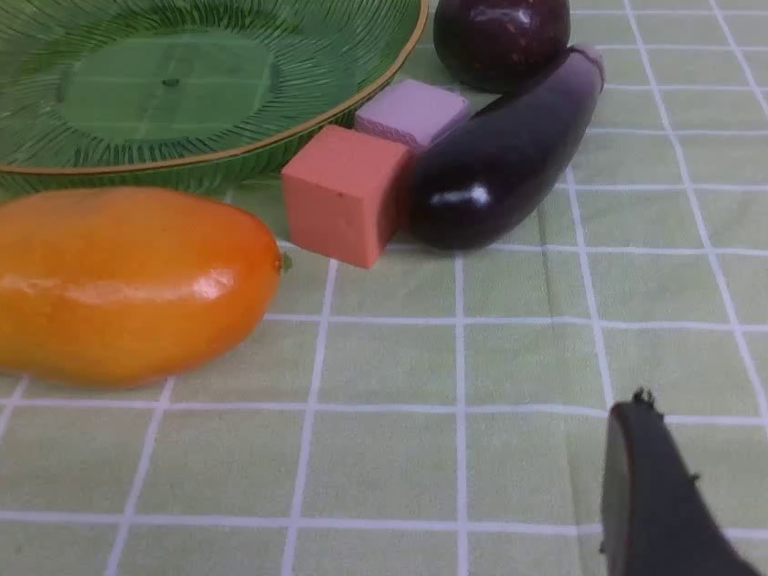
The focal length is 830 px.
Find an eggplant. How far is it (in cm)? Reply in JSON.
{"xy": [485, 175], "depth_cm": 28.9}
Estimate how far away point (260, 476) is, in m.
0.247
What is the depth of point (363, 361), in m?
0.278
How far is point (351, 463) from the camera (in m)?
0.250
